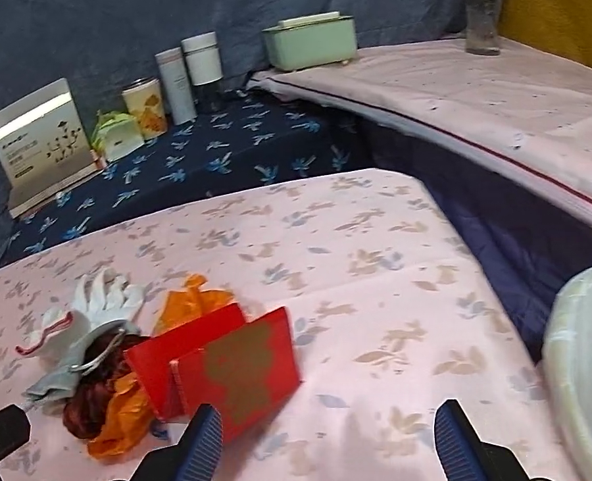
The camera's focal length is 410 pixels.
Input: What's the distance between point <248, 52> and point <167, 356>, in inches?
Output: 36.4 inches
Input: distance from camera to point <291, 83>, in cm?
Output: 82.4 centimetres
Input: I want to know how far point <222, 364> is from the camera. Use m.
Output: 0.199 metres
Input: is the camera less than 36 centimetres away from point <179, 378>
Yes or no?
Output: yes
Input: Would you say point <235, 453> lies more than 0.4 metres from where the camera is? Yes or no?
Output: no
